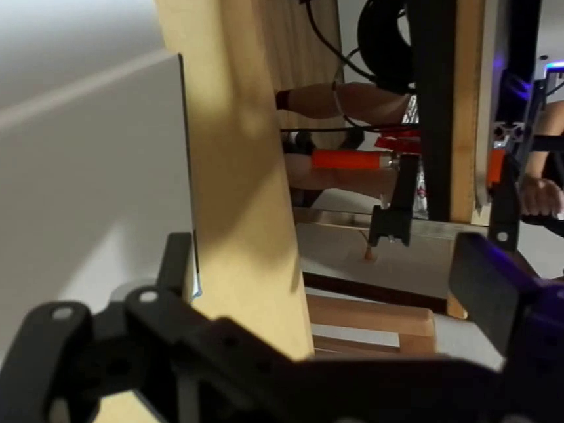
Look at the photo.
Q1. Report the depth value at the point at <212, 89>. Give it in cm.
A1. 36.6

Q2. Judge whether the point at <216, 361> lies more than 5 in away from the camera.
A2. No.

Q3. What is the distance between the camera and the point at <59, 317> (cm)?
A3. 10.1

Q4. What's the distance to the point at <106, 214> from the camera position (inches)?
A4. 10.1

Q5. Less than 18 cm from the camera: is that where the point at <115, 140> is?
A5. No.

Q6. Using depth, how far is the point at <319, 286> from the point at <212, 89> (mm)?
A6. 987

